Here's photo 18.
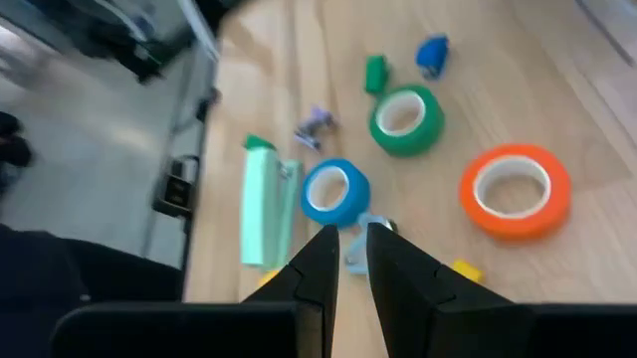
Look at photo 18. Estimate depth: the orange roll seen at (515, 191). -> 22.3 cm.
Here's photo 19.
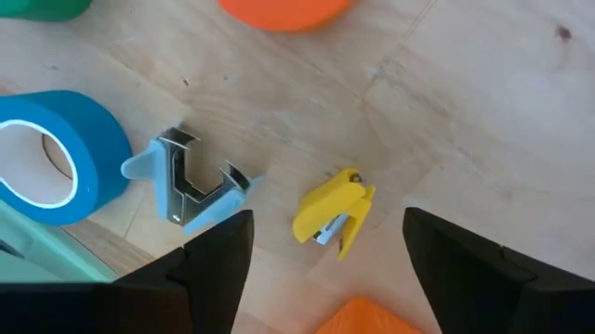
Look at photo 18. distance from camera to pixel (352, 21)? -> 40.7 cm.
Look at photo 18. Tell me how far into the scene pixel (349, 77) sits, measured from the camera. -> 36.7 cm.
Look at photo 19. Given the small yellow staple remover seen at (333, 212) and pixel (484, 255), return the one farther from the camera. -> The small yellow staple remover seen at (333, 212).
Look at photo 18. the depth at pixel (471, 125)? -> 26.0 cm.
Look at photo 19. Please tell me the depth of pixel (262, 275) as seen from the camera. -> 17.5 cm.
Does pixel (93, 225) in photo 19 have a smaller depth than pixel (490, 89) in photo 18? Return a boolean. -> True
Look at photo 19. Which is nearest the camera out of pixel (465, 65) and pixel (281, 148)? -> Pixel (465, 65).
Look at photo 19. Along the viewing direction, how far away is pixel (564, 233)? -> 13.7 cm.
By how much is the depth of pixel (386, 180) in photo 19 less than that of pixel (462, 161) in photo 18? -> 11.1 cm.
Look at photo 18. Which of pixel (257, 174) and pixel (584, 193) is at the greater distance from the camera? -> Pixel (257, 174).
